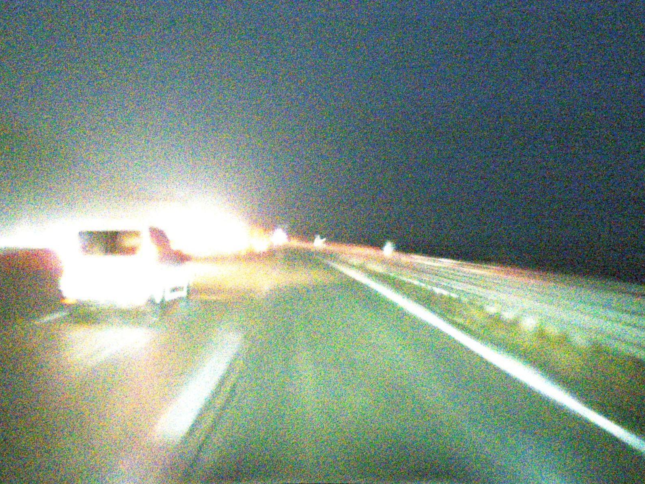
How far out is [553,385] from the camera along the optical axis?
6999 mm

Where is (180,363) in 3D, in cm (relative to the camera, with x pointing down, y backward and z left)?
(142, -800, 175)

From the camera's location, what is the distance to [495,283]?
12414mm

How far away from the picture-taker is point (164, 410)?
230 inches

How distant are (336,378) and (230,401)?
145 centimetres

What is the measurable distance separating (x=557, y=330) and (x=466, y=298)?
205 inches

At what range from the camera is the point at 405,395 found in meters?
6.53

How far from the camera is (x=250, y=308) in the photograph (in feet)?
47.5

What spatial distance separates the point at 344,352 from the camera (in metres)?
8.98

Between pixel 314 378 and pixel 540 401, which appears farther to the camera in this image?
pixel 314 378

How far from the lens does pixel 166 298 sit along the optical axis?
12.8 meters

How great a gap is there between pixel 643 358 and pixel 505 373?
59.5 inches

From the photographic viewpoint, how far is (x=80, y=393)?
21.3 ft

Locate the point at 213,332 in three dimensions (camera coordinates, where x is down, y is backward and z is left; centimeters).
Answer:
(141, -1064, 178)

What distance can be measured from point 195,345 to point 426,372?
3.49 m

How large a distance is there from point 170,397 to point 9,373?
226 centimetres

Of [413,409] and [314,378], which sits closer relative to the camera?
[413,409]

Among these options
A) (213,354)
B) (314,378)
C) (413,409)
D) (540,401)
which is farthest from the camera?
(213,354)

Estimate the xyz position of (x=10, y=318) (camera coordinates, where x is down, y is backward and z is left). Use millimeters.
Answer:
(1399, -12451, 5988)

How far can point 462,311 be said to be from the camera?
1323 centimetres

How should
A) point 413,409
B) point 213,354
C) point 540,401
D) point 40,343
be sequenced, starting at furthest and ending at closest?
point 40,343
point 213,354
point 540,401
point 413,409

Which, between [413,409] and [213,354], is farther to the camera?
[213,354]

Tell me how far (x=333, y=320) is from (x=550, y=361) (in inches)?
192
